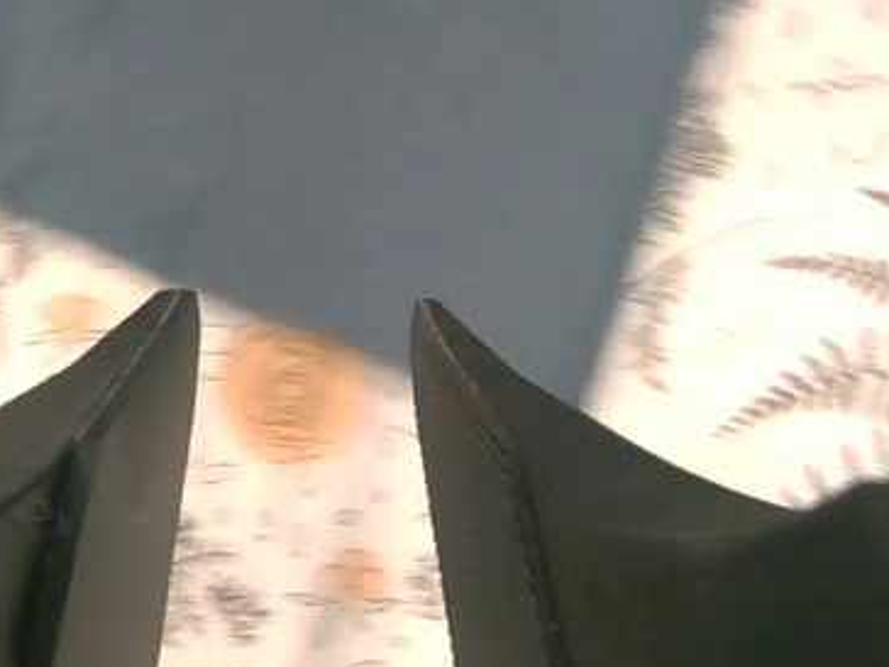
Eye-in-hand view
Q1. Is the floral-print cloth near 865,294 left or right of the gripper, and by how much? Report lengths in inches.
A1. right 5.3 inches

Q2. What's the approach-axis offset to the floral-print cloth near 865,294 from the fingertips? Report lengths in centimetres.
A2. approx. 4.6 centimetres

